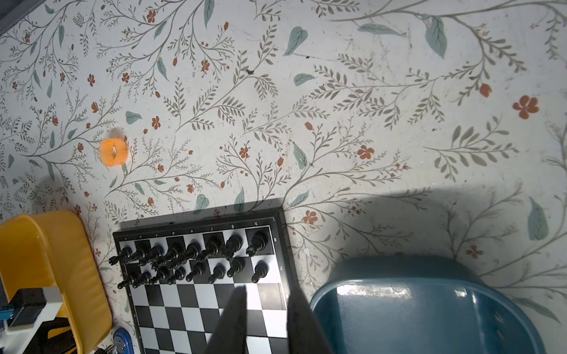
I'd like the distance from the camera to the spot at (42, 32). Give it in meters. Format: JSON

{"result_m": 0.381}

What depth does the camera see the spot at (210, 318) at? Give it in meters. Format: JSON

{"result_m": 0.340}

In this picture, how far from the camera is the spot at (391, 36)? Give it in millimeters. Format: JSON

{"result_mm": 233}

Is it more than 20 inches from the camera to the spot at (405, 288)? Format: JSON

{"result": false}

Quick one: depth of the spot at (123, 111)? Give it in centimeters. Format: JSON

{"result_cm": 35.2}

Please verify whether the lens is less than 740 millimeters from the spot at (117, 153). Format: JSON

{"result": true}

